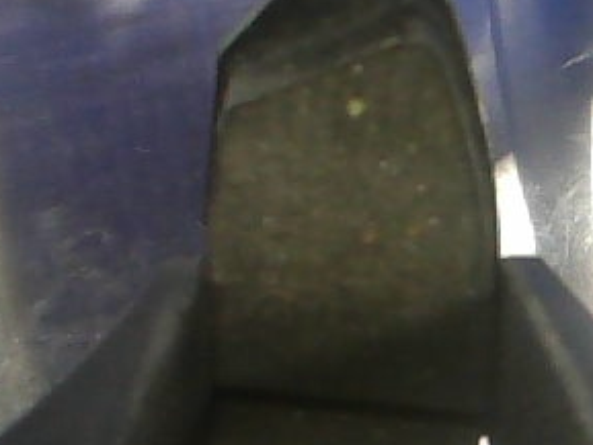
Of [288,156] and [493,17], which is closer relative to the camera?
[288,156]

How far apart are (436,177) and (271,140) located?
18mm

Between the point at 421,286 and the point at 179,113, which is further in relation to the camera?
the point at 179,113

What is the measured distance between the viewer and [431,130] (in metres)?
0.11

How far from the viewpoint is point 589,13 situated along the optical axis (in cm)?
51.8

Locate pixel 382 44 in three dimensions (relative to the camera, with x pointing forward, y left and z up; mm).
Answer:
(103, -9, 18)

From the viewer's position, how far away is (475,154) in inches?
4.33

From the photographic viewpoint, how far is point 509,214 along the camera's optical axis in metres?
0.43

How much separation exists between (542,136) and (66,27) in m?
0.24

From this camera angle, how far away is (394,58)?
104 millimetres

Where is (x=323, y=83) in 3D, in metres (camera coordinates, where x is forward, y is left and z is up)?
(0.106, -0.003, 0.015)

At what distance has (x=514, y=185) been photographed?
44.0 centimetres

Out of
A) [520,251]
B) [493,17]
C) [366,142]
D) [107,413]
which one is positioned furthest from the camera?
[493,17]

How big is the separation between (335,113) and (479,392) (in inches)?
1.46

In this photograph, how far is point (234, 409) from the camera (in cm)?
12.0

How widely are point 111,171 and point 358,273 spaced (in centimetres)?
34.8

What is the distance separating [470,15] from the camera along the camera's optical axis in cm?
51.6

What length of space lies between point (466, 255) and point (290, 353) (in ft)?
0.07

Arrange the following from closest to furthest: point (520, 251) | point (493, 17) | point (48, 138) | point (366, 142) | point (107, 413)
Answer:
point (107, 413)
point (366, 142)
point (520, 251)
point (48, 138)
point (493, 17)

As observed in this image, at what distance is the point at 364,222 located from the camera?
0.372 ft

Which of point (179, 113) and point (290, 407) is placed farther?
point (179, 113)

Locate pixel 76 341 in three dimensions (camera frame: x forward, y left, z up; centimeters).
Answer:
(39.7, 8.2, -4.3)

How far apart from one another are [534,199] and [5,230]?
0.730ft
